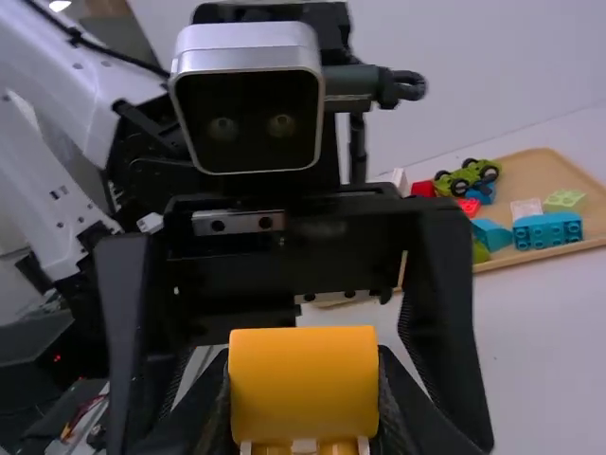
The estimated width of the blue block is 36 mm.
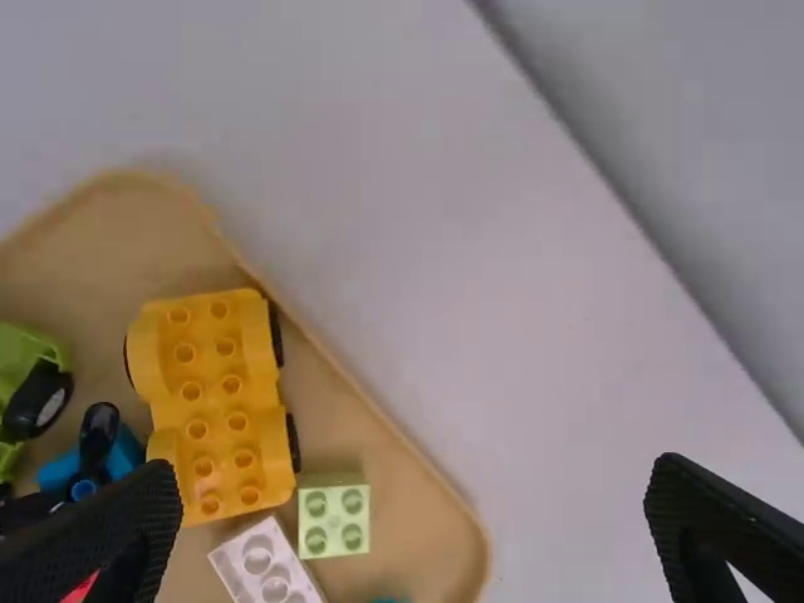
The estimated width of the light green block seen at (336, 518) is 33 mm.
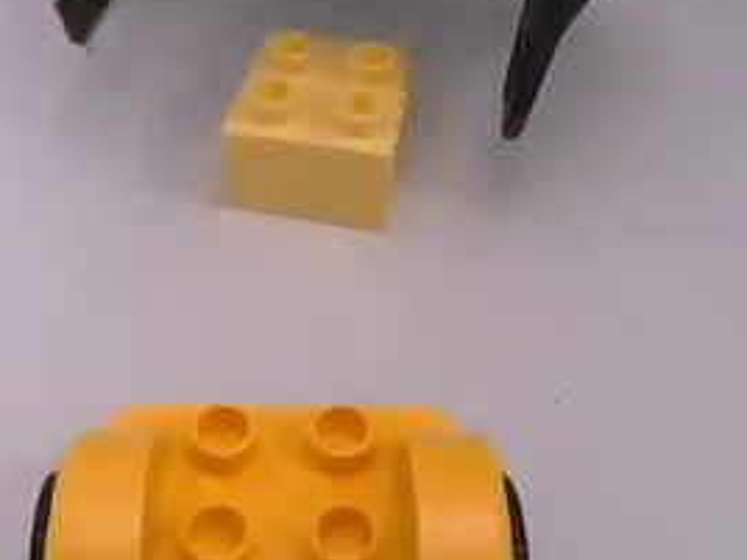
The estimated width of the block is 33 mm.
